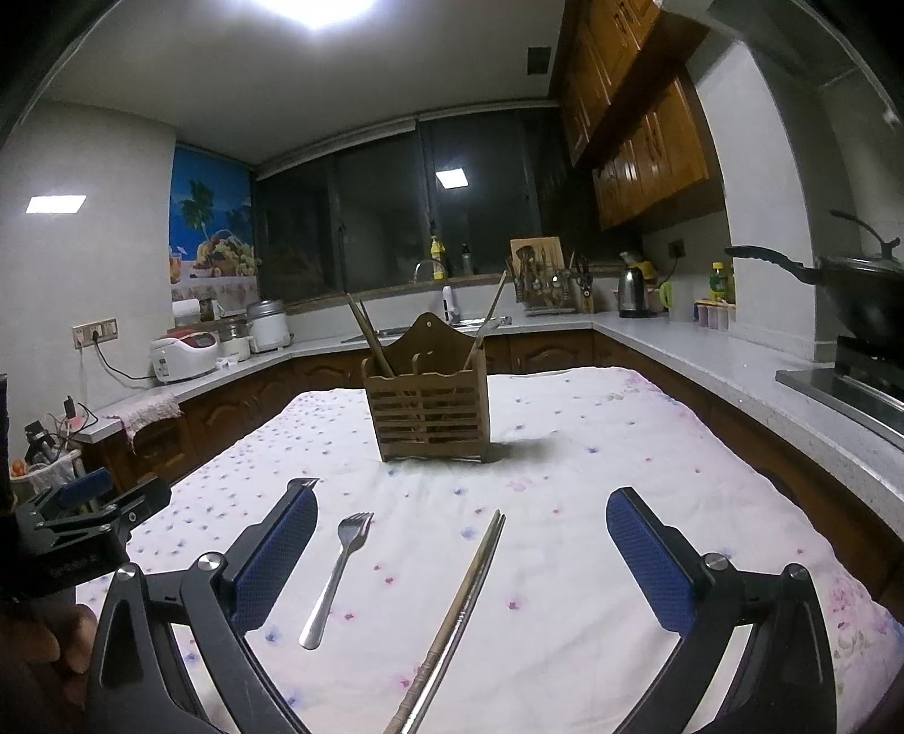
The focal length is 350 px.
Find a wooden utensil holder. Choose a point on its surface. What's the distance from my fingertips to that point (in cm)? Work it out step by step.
Where the fingertips would meet: pixel (461, 482), depth ≈ 12.9 cm
Wooden utensil holder: pixel (434, 414), depth ≈ 43.8 cm
Ahead = object depth - fingertip depth = 43.8 - 12.9 = 30.9 cm
Right of the fingertips ≈ -3.1 cm
Down from the fingertips ≈ -0.2 cm
Distance = √(ahead² + right² + down²) = √(30.9² + (-3.1)² + (-0.2)²) = 31.1 cm
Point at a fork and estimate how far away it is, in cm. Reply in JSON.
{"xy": [353, 528], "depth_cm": 31.6}
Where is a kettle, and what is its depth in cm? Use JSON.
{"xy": [632, 286], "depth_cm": 144.9}
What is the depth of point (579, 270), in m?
1.84
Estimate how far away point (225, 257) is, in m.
1.88
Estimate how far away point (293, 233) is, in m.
2.24
